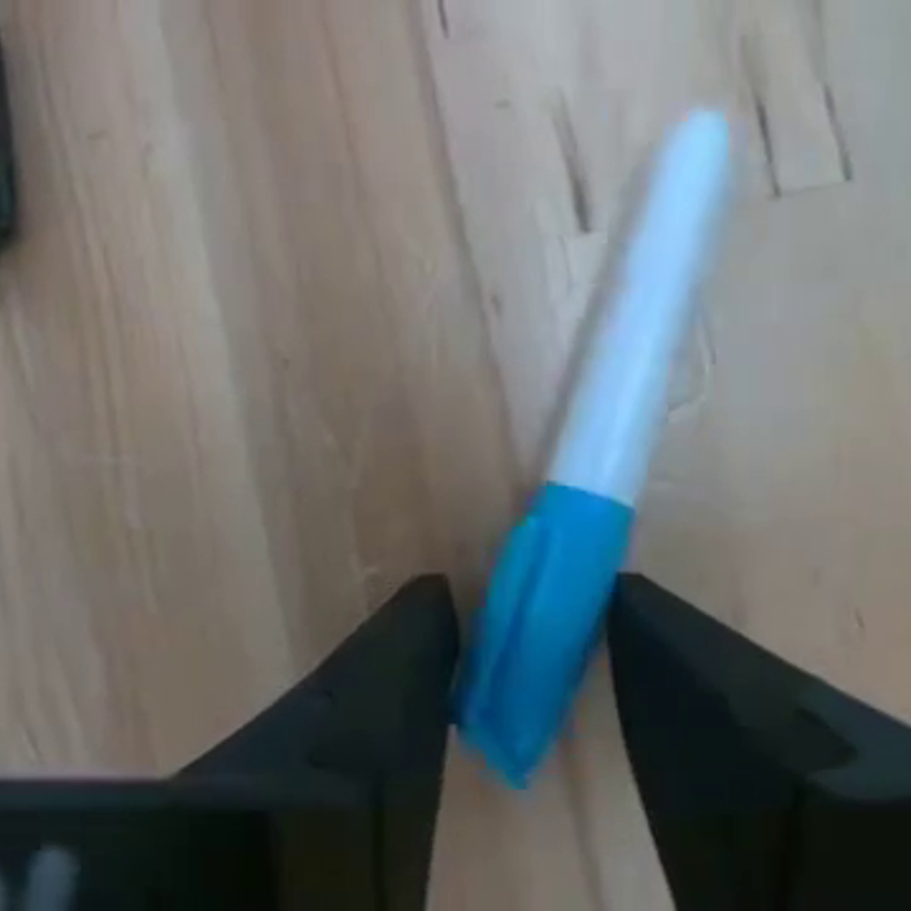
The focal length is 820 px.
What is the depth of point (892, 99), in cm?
10.3
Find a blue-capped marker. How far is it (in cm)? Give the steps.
Location: (560, 560)
Endpoints: (488, 758), (726, 123)
Span in the image = sqrt((726 - 488)**2 + (758 - 123)**2) = 678 px
Actual span ~ 8.0 cm
Distance = focal length * actual span / span in the image = 820 * 8.0 / 678 = 9.7 cm
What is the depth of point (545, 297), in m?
0.10
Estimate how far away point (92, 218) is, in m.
0.10
